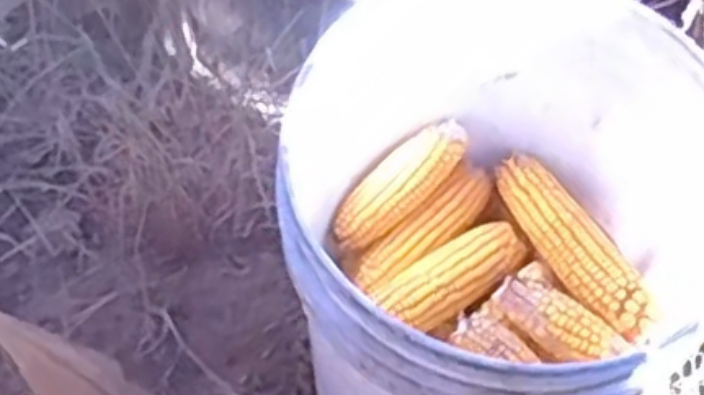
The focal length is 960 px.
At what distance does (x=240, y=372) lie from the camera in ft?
3.014

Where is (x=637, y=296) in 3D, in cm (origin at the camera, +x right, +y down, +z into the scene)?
(21.5, 7.5, 70.4)

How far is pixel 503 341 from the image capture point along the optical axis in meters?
0.691

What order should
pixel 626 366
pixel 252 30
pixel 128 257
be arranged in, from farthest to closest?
pixel 252 30 → pixel 128 257 → pixel 626 366

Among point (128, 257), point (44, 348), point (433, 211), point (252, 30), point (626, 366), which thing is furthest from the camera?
point (252, 30)

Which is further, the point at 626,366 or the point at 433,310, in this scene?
the point at 433,310

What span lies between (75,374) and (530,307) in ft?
1.048

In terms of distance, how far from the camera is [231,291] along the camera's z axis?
0.969 meters

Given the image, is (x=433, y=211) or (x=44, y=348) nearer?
(x=44, y=348)

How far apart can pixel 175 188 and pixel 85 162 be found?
0.095 m

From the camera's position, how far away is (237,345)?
93.1 cm

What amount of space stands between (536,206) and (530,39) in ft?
0.452

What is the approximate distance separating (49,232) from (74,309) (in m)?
0.094

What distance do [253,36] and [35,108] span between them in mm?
278

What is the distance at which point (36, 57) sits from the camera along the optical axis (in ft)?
3.485

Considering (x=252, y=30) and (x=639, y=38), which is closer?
(x=639, y=38)

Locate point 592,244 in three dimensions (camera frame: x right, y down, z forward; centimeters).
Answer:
(18.7, 3.6, 73.0)

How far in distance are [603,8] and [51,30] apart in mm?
639

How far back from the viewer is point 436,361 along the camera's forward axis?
0.521 metres

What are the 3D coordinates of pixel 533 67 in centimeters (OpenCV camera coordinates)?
(14.0, -10.0, 73.1)

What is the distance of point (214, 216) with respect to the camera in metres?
0.990

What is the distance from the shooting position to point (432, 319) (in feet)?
2.397

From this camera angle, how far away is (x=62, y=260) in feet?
3.232
